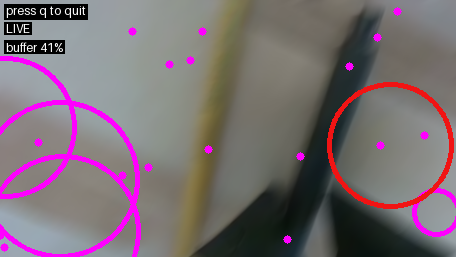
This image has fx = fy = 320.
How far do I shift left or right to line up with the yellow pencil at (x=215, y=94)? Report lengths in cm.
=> 2.8 cm left.
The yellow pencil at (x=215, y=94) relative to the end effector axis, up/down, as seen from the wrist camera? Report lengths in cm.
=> 3.6 cm up.
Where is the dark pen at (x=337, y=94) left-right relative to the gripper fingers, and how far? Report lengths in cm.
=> 0.8 cm right.
